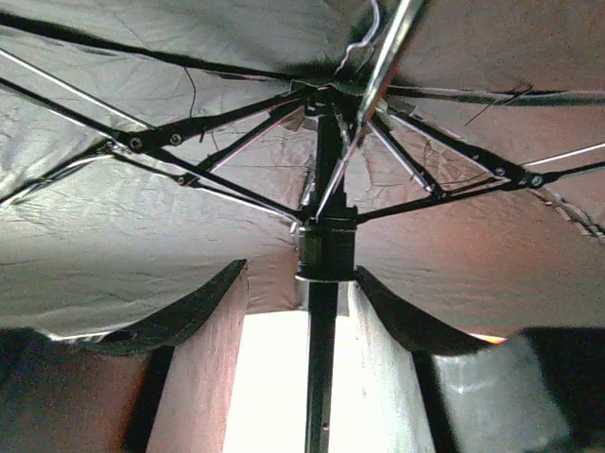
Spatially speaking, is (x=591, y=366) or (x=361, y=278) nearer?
(x=591, y=366)

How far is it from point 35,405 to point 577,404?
52 millimetres

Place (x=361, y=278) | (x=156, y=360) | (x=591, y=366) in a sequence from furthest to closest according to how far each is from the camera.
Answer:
(x=361, y=278)
(x=156, y=360)
(x=591, y=366)

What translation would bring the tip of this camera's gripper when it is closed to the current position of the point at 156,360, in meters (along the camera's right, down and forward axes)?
(-0.021, 0.004, -0.091)

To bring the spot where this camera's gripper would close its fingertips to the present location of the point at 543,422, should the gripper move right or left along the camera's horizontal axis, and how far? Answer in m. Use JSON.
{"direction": "right", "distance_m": 0.026}

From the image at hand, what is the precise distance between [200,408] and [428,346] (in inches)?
2.10

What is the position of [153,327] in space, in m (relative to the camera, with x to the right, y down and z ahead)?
(-0.033, 0.023, 0.082)

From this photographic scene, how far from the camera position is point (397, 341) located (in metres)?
0.07

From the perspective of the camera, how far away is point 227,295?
11.1cm

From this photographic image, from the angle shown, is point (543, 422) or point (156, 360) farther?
point (156, 360)

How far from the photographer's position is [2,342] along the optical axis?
34 mm

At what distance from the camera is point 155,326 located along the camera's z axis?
0.08 meters

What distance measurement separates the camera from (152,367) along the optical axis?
5.7 cm

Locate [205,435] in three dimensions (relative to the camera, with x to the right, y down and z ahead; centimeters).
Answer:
(-2.4, 5.1, 9.0)

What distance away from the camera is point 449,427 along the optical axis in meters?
0.06

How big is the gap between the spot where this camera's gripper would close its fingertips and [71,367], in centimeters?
11.0

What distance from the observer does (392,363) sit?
3.08 inches

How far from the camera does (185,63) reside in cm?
19.3

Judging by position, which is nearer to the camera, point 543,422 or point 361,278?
point 543,422

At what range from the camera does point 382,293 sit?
108mm

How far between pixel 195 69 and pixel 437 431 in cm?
19.6

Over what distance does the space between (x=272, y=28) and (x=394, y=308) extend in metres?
0.14

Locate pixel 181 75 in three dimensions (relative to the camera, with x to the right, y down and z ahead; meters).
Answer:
(-0.067, -0.081, 0.199)

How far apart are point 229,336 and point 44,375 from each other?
79mm

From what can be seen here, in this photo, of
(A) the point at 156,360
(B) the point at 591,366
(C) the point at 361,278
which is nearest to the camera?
(B) the point at 591,366
